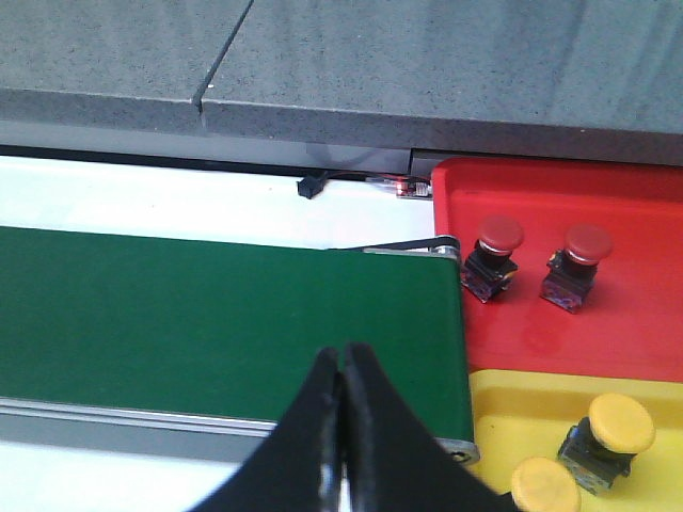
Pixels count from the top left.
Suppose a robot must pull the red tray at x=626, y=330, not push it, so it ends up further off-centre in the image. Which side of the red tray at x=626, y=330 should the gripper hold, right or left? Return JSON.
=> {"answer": "right"}
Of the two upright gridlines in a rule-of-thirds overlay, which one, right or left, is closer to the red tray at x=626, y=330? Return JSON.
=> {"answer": "right"}
